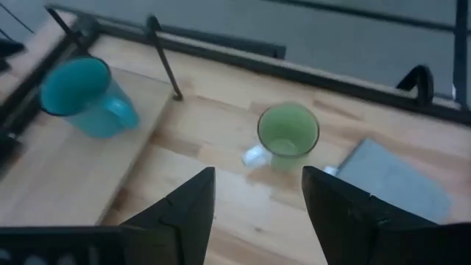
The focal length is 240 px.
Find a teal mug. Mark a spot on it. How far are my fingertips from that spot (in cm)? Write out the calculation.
Where the fingertips would meet: pixel (259, 174), depth ~ 10.9 cm
Teal mug: pixel (82, 96), depth ~ 41.2 cm
Forward = object depth - fingertip depth = 41.2 - 10.9 = 30.3 cm
Right of the fingertips ~ -27.7 cm
Down from the fingertips ~ -8.5 cm
Distance = sqrt(forward**2 + right**2 + down**2) = sqrt(30.3**2 + (-27.7)**2 + (-8.5)**2) = 41.9 cm
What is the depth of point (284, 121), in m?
0.392
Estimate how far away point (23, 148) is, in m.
0.468
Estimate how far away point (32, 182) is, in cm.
40.2
